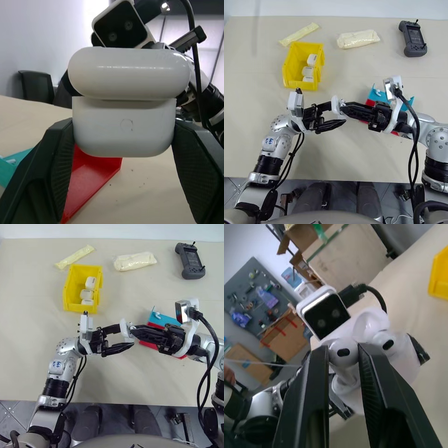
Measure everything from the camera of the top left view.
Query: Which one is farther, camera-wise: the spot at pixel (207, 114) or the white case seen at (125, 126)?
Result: the spot at pixel (207, 114)
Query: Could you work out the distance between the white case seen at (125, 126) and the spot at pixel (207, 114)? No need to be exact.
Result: 24 centimetres
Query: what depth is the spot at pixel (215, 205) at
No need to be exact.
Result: 6 centimetres
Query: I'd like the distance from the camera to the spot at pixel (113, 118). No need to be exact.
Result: 9 centimetres
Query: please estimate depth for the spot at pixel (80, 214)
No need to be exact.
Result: 22 centimetres
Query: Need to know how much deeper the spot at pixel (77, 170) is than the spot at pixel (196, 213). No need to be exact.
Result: 24 centimetres
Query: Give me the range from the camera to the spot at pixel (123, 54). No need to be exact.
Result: 8 centimetres
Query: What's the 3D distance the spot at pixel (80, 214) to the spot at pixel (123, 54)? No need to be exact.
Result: 21 centimetres
